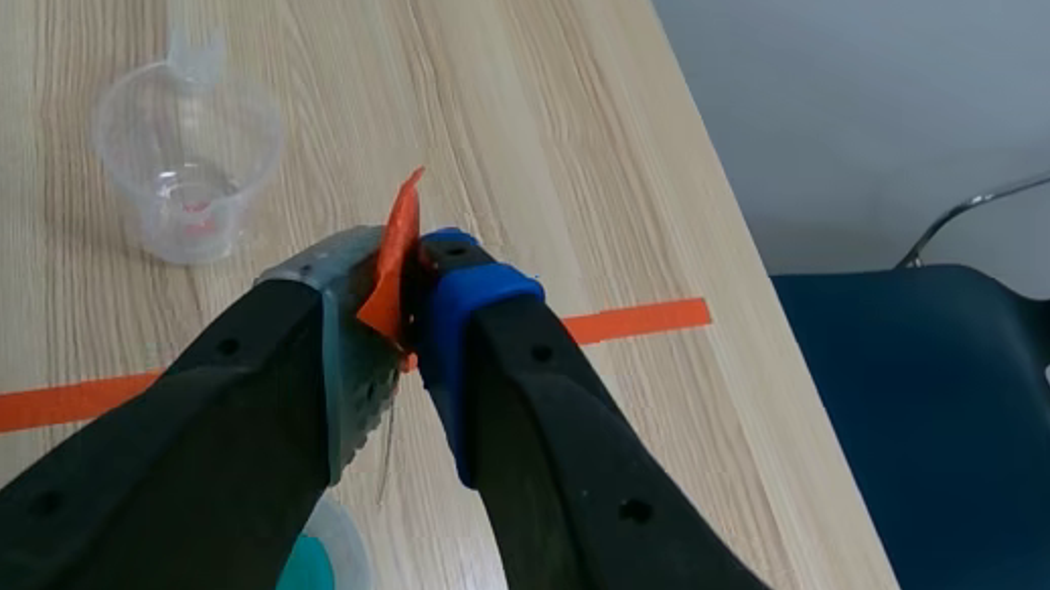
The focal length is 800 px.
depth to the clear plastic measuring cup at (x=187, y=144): 19.5 inches
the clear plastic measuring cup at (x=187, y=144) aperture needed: 3.6 inches
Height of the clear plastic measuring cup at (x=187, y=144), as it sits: 3.1 inches
